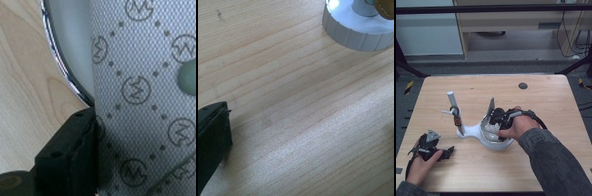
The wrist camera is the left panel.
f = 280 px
Query: Is the distance from the camera to the spot at (x=160, y=174) smaller than the distance from the camera to the spot at (x=61, y=36)?
Result: yes
Query: Not the pixel distance, the real one: how far is the spot at (x=173, y=87) from the spot at (x=160, y=174) (inches)? Roughly is fine.
Result: 1 inch
Query: I need to know: is the grey monogrammed pouch at (x=182, y=82) nearer the camera than the spot at (x=17, y=109) is?
Result: yes
Query: Distance, the spot at (x=61, y=36) to the spot at (x=17, y=109) (inches)? Roughly is fine.
Result: 4 inches
Query: What is the depth value of the spot at (x=115, y=49) (inches)? Roughly is fine.
Result: 3 inches
Query: How far is the spot at (x=115, y=49) from the spot at (x=169, y=187) (inches)? Roughly is fine.
Result: 2 inches
Query: For the spot at (x=73, y=84) and the spot at (x=169, y=187), which is farther from the camera?
Result: the spot at (x=73, y=84)
Query: Can you tell how far the spot at (x=173, y=87) is from the camera (inches)? Roughly is fine.
Result: 3 inches
